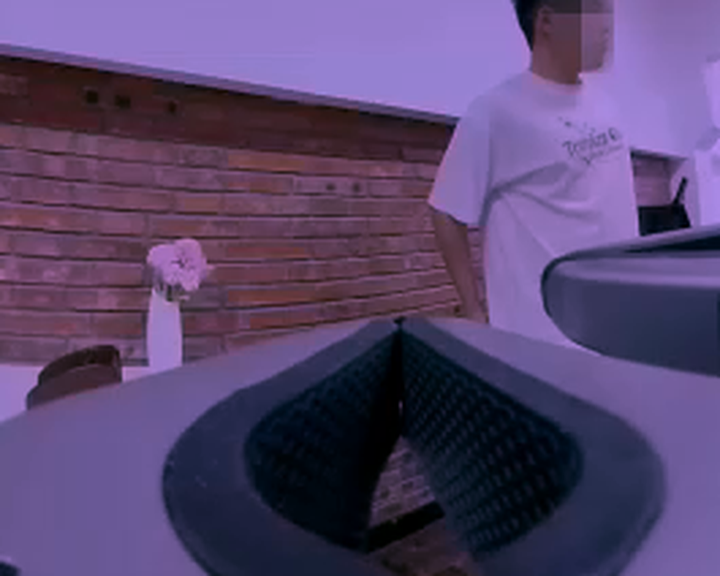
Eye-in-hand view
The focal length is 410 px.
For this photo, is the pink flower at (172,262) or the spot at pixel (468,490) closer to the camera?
Closer: the spot at pixel (468,490)
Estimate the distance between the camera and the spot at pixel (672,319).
Looks like 3.0 inches.
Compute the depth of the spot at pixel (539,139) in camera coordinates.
It's about 28.2 inches away.
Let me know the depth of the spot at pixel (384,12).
37.0 inches or so.
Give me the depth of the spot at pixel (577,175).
About 28.6 inches from the camera.
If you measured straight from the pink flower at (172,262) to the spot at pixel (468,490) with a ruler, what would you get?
Roughly 33.0 inches in a straight line.
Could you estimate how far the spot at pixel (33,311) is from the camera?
32.2 inches from the camera.
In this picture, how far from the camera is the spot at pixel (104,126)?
The depth is 31.9 inches.
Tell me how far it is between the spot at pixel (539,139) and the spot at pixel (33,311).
About 44.2 inches.
